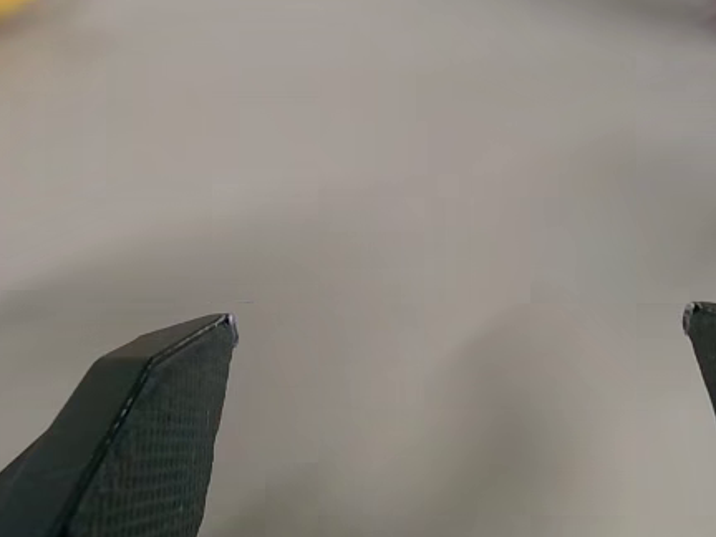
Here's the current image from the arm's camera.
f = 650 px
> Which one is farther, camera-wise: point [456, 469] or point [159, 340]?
point [456, 469]
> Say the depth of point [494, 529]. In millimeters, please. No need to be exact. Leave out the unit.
121
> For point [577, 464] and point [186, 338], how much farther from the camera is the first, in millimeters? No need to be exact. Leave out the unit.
43
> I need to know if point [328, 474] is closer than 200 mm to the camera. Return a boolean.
true
